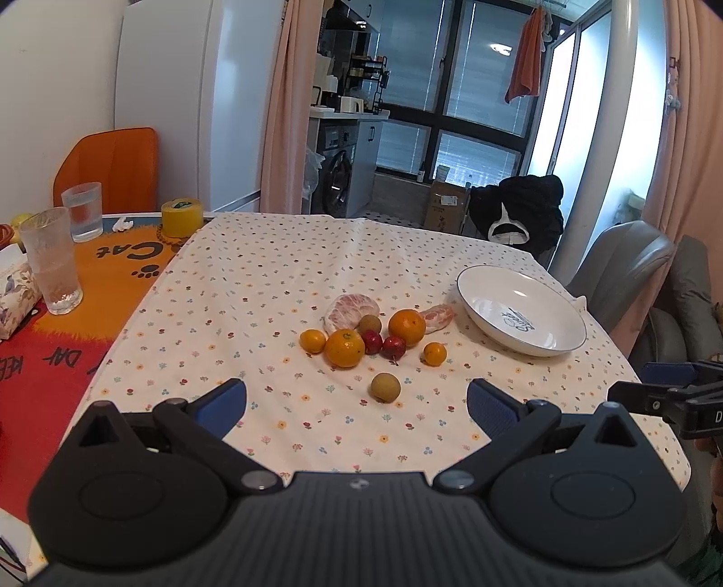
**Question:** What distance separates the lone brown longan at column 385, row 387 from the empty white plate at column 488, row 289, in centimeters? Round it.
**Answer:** 28 cm

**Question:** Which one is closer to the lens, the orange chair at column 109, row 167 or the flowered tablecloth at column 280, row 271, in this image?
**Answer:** The flowered tablecloth

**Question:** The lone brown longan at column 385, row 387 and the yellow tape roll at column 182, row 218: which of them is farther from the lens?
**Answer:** The yellow tape roll

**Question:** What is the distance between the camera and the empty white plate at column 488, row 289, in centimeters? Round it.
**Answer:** 49 cm

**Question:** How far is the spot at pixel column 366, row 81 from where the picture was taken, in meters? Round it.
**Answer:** 2.48 m

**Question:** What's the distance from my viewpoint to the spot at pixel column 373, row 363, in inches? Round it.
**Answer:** 14 in

